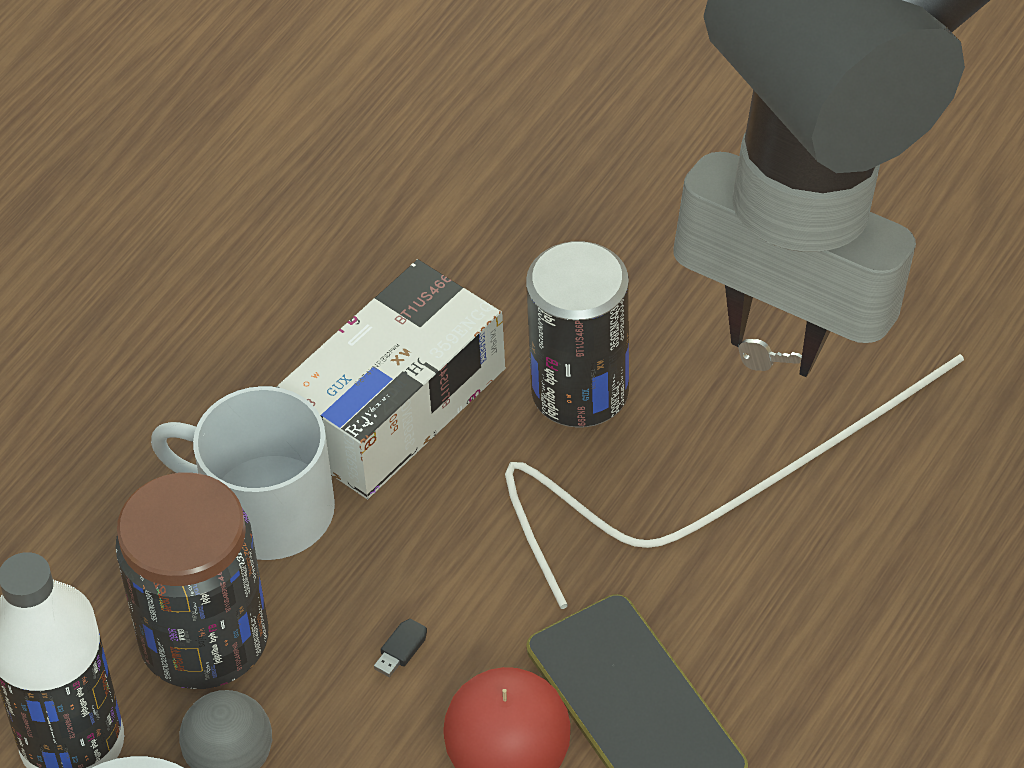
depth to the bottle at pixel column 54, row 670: 174 cm
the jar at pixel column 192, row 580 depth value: 179 cm
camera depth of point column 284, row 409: 194 cm
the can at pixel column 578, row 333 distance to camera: 191 cm
